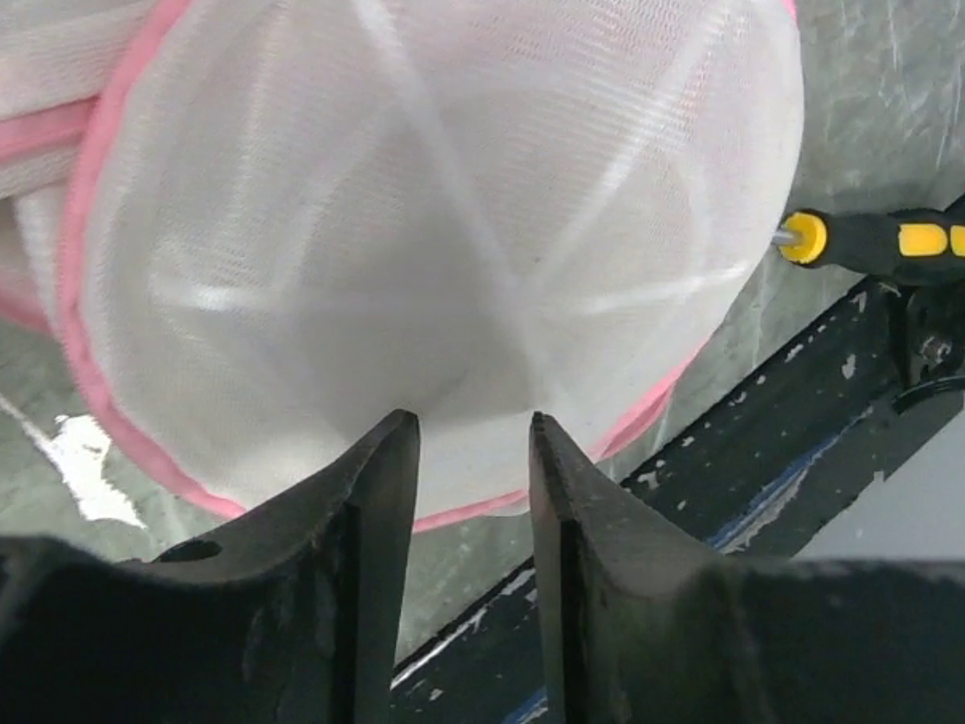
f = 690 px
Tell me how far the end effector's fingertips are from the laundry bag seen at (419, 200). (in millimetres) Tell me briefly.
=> About 51 mm.
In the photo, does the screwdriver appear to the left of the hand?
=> no
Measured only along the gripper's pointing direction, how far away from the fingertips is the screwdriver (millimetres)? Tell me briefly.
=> 107 mm more.
